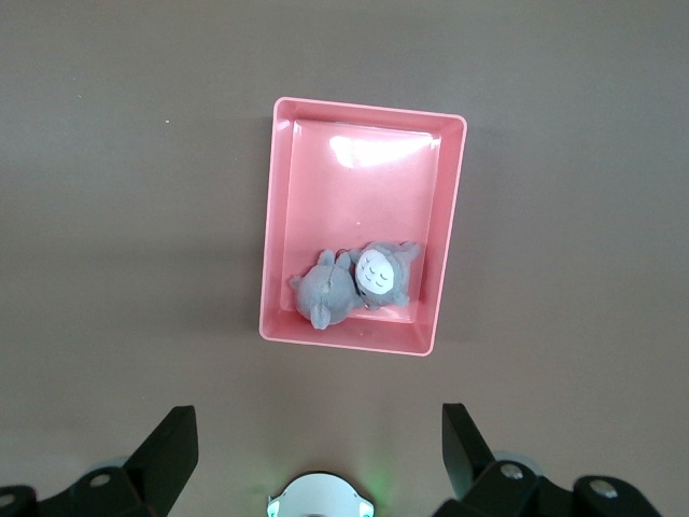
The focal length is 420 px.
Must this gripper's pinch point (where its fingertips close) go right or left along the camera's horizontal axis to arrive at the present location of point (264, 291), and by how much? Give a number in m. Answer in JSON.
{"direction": "left", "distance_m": 0.102}

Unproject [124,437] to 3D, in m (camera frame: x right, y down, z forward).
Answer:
(-0.391, 0.312, 0.726)

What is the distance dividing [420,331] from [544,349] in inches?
8.52

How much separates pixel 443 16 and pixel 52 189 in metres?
0.637

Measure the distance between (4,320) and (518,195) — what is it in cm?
85.1

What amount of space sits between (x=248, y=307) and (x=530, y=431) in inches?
20.51

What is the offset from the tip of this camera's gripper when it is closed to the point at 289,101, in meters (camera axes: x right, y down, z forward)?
(-0.061, -0.257, 0.353)

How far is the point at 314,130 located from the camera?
61.3 cm

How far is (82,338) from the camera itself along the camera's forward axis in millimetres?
689

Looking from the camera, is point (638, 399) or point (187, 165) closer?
point (187, 165)

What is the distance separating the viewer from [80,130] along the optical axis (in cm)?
61.9

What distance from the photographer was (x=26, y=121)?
0.618m

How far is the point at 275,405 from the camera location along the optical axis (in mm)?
706

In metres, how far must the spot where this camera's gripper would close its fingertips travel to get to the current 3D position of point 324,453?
0.626

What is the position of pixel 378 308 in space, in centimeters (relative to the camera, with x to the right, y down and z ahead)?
(5.0, 7.7, 66.7)

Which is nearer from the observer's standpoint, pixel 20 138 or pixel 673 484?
pixel 20 138

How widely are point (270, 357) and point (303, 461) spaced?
20.3cm

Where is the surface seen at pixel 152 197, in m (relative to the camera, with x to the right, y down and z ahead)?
(-0.299, -0.096, 0.638)

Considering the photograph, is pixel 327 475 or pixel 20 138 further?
pixel 327 475

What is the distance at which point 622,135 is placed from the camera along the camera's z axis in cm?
60.5

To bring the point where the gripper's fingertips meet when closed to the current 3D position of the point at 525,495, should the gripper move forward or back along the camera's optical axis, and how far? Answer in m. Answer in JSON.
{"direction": "back", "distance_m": 0.069}

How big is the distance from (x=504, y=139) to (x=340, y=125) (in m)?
0.241

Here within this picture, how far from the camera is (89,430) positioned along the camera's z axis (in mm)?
724

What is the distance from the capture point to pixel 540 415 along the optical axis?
0.700m

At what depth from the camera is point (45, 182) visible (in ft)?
2.088
